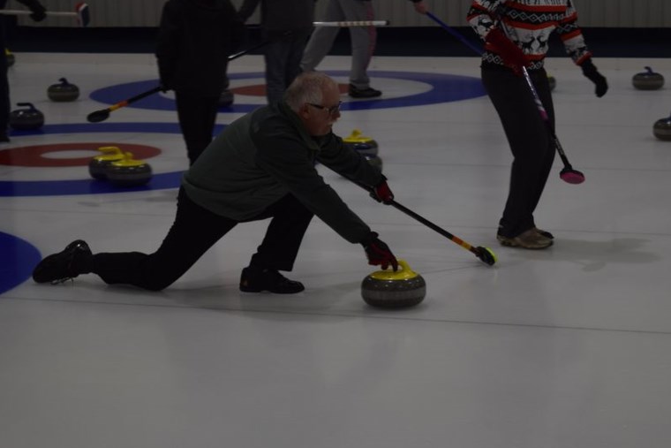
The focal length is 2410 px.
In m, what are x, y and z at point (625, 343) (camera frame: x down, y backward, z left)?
(0.39, -7.98, -0.96)

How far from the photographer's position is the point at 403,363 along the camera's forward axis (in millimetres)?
7682

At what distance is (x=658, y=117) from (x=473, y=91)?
3.71 metres

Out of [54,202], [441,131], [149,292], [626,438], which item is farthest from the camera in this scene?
[441,131]

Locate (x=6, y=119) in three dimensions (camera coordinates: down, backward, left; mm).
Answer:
(-704, -16338, 2222)

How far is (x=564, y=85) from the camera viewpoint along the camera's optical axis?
21872mm

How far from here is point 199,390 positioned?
726 cm

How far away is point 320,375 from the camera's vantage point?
295 inches

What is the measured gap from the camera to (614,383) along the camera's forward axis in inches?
285

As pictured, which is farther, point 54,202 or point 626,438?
point 54,202

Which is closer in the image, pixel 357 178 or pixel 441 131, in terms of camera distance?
pixel 357 178

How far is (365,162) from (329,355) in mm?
1482

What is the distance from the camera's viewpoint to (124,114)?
19288 mm

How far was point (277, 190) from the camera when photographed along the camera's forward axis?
8.89 meters

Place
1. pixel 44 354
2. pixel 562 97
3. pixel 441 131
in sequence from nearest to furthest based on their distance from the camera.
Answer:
pixel 44 354, pixel 441 131, pixel 562 97

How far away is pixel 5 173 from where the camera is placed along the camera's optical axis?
564 inches

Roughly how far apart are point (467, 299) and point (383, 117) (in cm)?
961

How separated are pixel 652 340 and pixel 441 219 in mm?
3791

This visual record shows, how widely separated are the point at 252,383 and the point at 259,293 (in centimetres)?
197

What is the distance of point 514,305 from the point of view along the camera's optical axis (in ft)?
29.2

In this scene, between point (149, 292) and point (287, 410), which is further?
point (149, 292)

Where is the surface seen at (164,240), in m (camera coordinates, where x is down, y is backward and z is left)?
(0.06, -9.15, 0.65)

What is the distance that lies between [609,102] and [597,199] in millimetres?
7124
